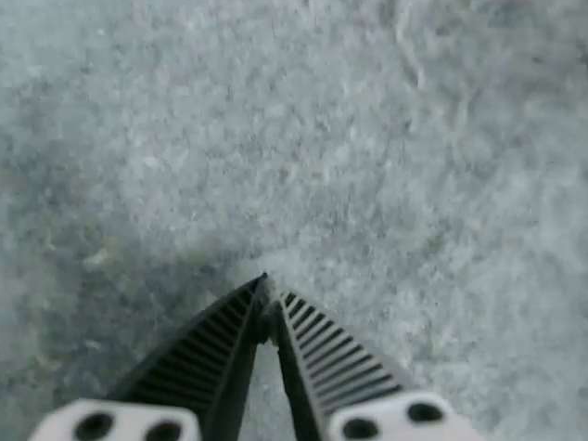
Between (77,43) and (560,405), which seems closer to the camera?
(560,405)

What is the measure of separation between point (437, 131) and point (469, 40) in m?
0.036

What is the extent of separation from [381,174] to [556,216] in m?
0.057

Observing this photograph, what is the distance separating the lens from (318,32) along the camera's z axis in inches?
6.28

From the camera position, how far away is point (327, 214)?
0.146 metres

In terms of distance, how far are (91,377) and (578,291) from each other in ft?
0.533

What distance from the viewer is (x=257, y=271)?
146 mm

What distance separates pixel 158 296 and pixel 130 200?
0.124 ft

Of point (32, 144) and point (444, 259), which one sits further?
point (32, 144)

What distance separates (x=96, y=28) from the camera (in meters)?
0.171

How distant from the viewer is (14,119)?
16.8 centimetres

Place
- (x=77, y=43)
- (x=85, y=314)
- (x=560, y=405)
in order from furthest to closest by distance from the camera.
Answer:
1. (x=77, y=43)
2. (x=85, y=314)
3. (x=560, y=405)

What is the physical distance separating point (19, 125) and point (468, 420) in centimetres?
19.4

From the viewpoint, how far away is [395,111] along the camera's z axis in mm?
150

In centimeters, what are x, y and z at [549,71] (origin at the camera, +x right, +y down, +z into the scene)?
(8.9, -5.1, 14.5)

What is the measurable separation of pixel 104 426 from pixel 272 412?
7.5cm

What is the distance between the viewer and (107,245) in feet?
0.506

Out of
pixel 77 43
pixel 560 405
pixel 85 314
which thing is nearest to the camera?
pixel 560 405

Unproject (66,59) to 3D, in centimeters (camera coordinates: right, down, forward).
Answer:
(-9.2, -6.5, 17.0)

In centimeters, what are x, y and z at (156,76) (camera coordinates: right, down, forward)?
(-5.4, -5.6, 16.4)

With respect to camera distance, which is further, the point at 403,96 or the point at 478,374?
the point at 403,96

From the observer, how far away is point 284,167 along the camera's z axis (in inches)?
5.97

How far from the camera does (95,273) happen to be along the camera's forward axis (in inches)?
6.01
